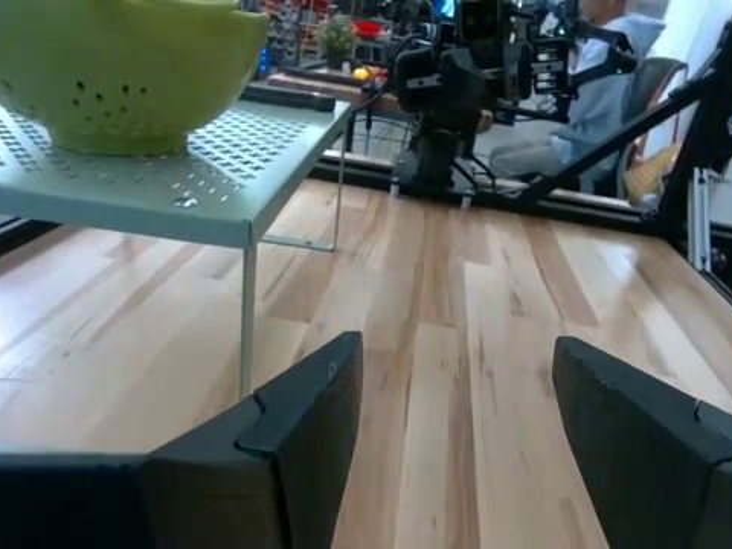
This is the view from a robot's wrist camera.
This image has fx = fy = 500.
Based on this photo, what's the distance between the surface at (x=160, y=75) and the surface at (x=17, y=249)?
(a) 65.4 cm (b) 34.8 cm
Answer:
b
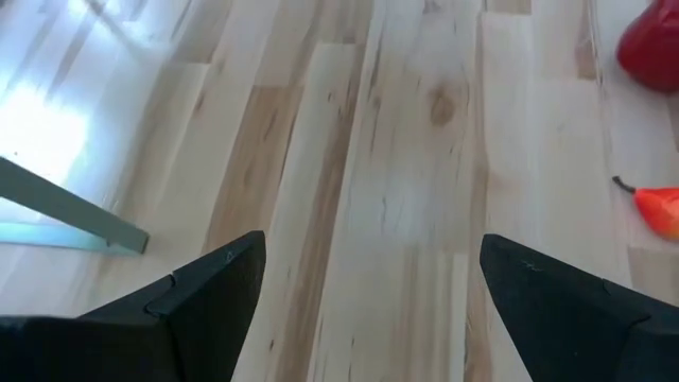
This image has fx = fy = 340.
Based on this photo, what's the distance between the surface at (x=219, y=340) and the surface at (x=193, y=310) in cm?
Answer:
1.5 cm
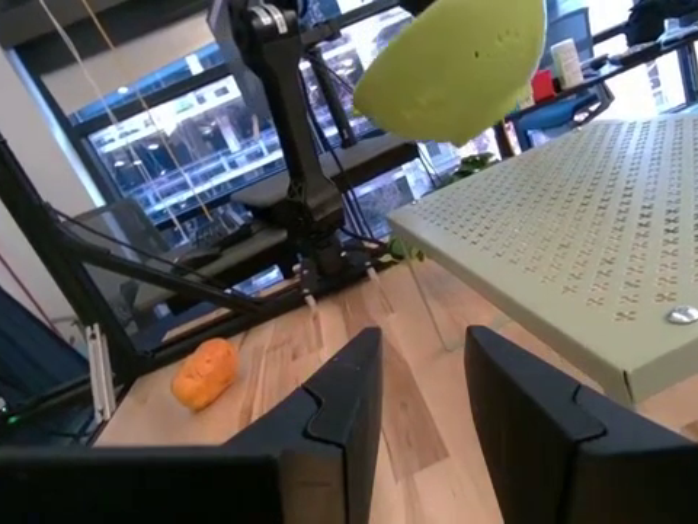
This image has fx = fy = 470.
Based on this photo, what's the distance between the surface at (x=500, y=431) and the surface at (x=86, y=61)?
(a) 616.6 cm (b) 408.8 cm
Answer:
b
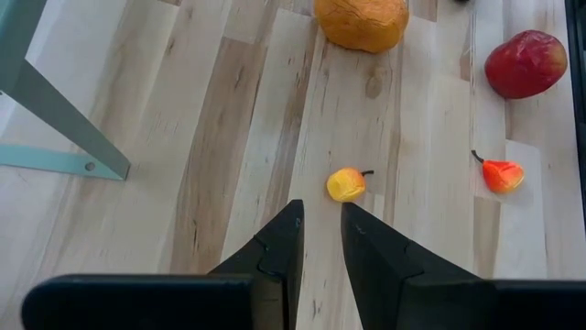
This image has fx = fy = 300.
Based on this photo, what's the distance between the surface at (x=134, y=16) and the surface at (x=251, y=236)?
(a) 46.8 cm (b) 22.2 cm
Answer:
b
